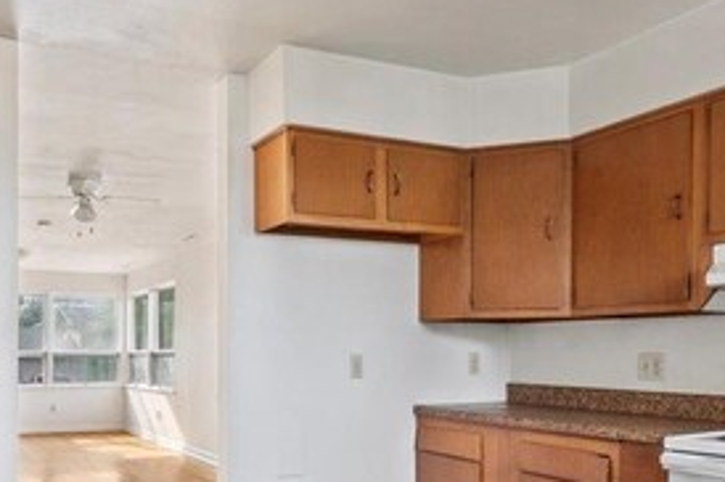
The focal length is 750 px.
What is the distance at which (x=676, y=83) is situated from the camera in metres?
3.20

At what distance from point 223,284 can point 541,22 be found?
159 centimetres

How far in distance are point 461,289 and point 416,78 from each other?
37.9 inches

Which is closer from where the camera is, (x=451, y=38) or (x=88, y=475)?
(x=451, y=38)

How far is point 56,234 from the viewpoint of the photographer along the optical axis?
23.6 feet

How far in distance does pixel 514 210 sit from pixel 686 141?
718 millimetres

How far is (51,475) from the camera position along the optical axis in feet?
20.2

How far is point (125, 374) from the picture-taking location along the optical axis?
9939mm

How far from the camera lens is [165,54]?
3184 mm

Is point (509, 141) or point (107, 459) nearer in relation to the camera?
point (509, 141)

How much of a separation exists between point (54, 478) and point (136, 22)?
464 cm

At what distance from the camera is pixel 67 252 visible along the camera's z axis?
832 centimetres

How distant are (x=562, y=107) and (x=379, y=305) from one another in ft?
3.79

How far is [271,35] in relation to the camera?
3115mm

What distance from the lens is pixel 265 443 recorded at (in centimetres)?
320

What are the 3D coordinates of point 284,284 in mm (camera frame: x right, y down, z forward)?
(-363, 204, 3371)

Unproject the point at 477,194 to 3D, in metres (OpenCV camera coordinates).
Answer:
(0.48, -0.18, 3.63)

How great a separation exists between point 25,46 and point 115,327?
7.66m

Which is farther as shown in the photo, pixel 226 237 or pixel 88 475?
pixel 88 475

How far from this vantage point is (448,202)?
357 centimetres

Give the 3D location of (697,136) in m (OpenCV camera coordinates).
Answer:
(1.16, -0.34, 3.08)
